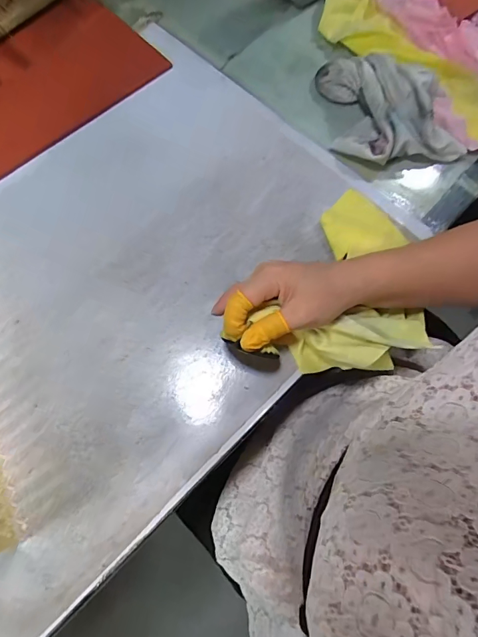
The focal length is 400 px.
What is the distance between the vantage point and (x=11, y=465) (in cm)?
33.6

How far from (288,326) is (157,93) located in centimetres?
30.3

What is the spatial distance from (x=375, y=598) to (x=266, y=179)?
363 millimetres

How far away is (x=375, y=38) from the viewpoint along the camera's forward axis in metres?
0.46

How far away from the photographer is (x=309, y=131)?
1.472ft

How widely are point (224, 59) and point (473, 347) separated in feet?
1.48

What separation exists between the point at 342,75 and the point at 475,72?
0.475ft

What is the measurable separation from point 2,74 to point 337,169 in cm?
41.8

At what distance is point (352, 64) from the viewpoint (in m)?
0.43

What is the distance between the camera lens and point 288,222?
406mm

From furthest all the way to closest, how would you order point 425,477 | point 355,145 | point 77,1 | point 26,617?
point 77,1 → point 355,145 → point 26,617 → point 425,477

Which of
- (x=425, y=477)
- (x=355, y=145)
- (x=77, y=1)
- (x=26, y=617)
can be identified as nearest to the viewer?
(x=425, y=477)

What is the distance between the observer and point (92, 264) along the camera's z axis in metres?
0.38

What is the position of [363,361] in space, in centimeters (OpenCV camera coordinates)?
(10.1, 3.4, 34.5)

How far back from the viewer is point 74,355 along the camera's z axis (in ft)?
1.21

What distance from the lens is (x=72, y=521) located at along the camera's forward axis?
1.071 feet

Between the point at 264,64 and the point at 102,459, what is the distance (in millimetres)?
473

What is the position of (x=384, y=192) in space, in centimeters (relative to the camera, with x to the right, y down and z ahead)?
(15.0, -13.3, 42.5)

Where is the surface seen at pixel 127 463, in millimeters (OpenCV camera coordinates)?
(-95, 120, 337)

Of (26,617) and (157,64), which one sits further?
(157,64)

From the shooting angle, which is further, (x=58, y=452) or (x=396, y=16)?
(x=396, y=16)

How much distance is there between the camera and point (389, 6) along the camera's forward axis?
469 millimetres

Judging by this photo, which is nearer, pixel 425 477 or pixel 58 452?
pixel 425 477
